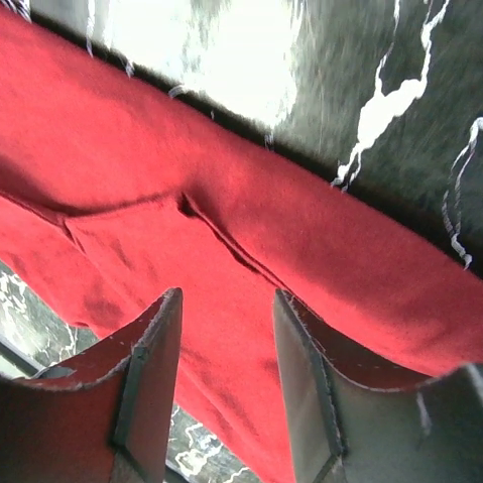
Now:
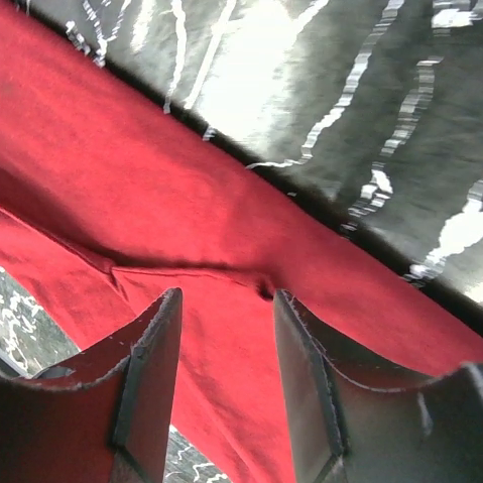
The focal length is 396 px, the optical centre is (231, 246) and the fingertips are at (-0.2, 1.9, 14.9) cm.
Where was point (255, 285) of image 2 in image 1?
[176, 202]
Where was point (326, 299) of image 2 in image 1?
[248, 210]
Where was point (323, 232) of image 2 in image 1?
[239, 144]
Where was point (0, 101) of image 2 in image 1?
out of view
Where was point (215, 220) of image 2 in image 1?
[141, 150]
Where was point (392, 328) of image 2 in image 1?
[315, 229]
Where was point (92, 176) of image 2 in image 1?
[36, 132]
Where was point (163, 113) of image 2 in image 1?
[86, 54]
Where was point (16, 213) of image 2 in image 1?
out of view
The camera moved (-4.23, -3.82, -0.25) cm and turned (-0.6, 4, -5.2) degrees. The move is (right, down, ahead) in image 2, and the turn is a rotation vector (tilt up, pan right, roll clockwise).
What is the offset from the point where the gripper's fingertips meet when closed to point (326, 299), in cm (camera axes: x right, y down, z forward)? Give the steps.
In image 1: (248, 210)
Lens distortion: small
Without the rotation = (248, 210) rotated by (0.6, -4, 5.2) degrees = (224, 206)
Disparity in x = 224 - 326 = -102 px
Pixels from centre = 224 - 231 = -7 px
Depth = (focal length × move right - pixels from centre × move ahead) / disparity = (396 × (-4.23) - (-7) × (-0.25)) / (-102) = (-1675.08 - 1.75) / (-102) = -1676.83 / (-102) = 16.4 cm
Right of the camera = (x - centre x) × depth / focal length = (326 - 231) × 16.4 / 396 = 3.9 cm
Down from the camera = (y - centre y) × depth / focal length = (299 - 246) × 16.4 / 396 = 2.2 cm
From the fingertips = (right, down, depth) - fingertips = (3.9, 2.2, 16.4) - (-0.2, 1.9, 14.9) = (4.1, 0.3, 1.5) cm
Between the fingers? maybe
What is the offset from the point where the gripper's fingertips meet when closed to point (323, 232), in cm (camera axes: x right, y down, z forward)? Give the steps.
In image 1: (239, 144)
Lens distortion: small
Without the rotation = (239, 144) rotated by (0.6, -4, 5.2) degrees = (221, 139)
Disparity in x = 221 - 323 = -102 px
Pixels from centre = 221 - 231 = -10 px
Depth = (focal length × move right - pixels from centre × move ahead) / disparity = (396 × (-4.23) - (-10) × (-0.25)) / (-102) = (-1675.08 - 2.5) / (-102) = -1677.58 / (-102) = 16.4 cm
Right of the camera = (x - centre x) × depth / focal length = (323 - 231) × 16.4 / 396 = 3.8 cm
Down from the camera = (y - centre y) × depth / focal length = (232 - 246) × 16.4 / 396 = -0.6 cm
From the fingertips = (right, down, depth) - fingertips = (3.8, -0.6, 16.4) - (-0.2, 1.9, 14.9) = (4.0, -2.5, 1.5) cm
Between the fingers? no
